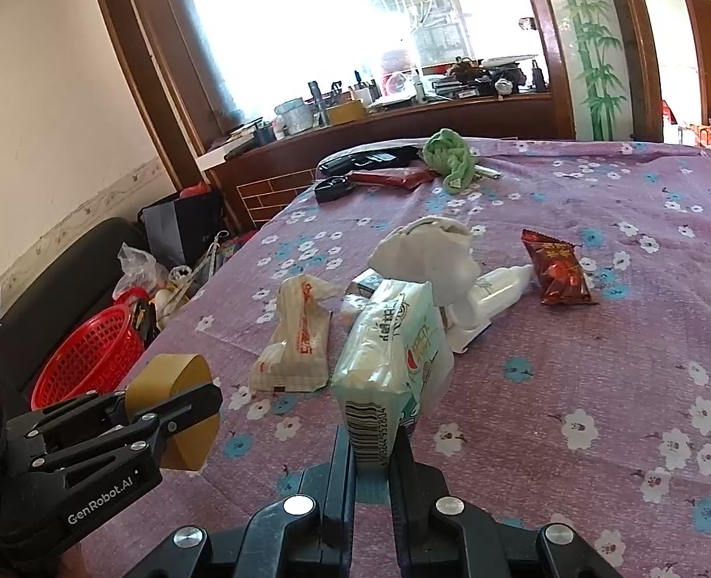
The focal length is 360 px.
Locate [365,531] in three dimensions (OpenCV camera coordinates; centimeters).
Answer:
(0.5, 12.4, 15.4)

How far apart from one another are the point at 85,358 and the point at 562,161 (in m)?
0.843

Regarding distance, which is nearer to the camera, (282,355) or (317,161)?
(282,355)

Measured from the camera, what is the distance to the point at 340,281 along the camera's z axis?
0.371 metres

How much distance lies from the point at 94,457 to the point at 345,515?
11.7 centimetres

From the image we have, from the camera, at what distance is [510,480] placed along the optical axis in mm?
153

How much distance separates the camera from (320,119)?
1.057 meters

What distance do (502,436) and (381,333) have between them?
5.24 inches

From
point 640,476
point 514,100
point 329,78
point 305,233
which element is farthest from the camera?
point 329,78

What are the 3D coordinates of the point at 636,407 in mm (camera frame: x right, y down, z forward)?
(166, 63, 155)

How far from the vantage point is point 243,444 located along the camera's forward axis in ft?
0.751

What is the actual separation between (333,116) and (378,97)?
136 mm

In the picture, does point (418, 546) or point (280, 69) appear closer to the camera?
point (418, 546)

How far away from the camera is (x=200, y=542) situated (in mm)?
57

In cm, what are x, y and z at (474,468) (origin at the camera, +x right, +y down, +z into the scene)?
(6.4, 9.4, 16.6)

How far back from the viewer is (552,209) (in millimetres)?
370

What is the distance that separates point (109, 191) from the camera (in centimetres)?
133.7

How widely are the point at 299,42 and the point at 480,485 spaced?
1293mm

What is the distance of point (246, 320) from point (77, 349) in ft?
1.135

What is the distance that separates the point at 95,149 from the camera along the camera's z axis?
1.250 meters

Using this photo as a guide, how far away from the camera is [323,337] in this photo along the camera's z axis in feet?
0.922

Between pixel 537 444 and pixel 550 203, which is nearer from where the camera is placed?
pixel 537 444

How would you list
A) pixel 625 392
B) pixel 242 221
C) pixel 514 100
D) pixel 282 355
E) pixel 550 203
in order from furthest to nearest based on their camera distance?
1. pixel 242 221
2. pixel 514 100
3. pixel 550 203
4. pixel 282 355
5. pixel 625 392
